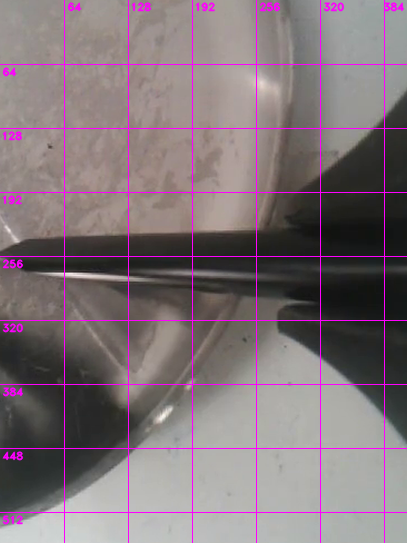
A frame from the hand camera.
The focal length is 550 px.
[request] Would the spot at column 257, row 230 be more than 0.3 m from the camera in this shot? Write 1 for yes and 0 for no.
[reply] 0
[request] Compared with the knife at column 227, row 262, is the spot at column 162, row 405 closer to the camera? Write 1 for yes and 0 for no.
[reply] 0
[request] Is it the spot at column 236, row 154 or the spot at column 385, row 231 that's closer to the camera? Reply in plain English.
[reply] The spot at column 385, row 231 sits closer.
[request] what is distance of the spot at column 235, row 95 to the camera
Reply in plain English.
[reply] It's about 0.161 m away.
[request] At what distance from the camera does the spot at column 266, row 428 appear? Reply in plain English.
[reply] I'd estimate 0.149 m.
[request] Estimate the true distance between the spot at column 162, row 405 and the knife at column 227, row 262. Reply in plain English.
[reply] It comes to 0.053 m.
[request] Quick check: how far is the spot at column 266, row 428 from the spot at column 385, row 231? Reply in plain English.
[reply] 0.069 m or so.
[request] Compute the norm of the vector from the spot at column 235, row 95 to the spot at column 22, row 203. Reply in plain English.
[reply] 0.083 m
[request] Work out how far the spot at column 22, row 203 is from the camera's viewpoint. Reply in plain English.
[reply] 0.190 m, roughly.
